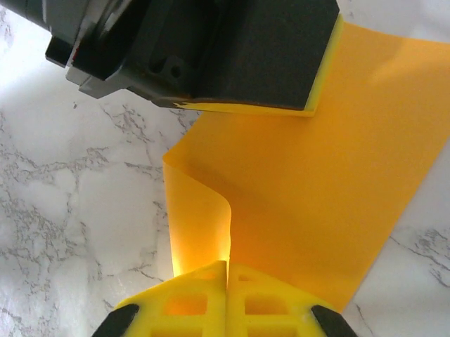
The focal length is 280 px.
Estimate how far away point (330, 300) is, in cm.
10.0
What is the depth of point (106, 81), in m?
0.076
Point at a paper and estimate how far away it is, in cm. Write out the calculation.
Position in the image: (314, 191)
Edge pixels: (188, 132), (419, 182)
Span in the image = √((419 - 188)² + (182 - 132)²) = 236 px
Actual span ≈ 10.1 cm
Distance = focal length · actual span / span in the image = 280 · 10.1 / 236 = 12.0 cm
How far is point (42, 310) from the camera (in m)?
0.129
